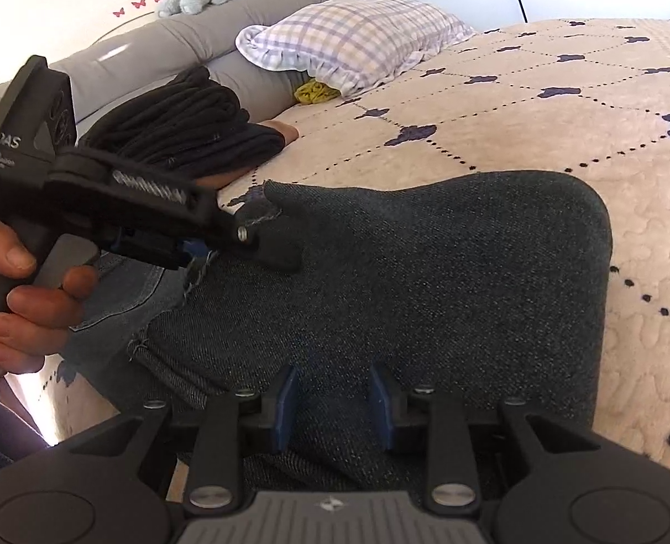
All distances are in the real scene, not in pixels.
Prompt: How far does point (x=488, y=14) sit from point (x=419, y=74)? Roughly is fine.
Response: Approx. 108 cm.

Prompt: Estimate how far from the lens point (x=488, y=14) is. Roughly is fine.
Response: Approx. 150 cm.

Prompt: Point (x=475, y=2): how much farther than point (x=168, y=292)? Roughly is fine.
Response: Approx. 118 cm.

